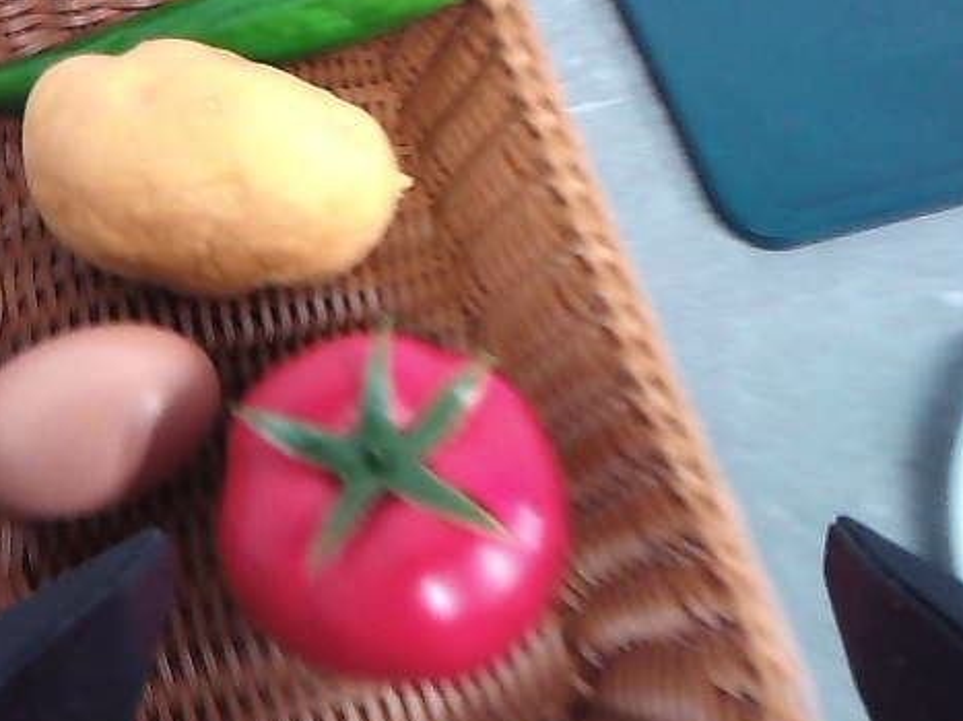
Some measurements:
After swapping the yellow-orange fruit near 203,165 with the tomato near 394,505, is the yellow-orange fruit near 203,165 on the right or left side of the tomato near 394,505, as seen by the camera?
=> right
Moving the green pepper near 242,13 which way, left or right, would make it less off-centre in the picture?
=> right
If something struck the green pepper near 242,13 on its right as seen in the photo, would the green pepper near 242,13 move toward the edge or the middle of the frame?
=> the edge
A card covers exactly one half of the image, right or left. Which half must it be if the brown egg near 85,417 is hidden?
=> left
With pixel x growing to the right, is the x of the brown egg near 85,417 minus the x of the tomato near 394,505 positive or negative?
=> negative
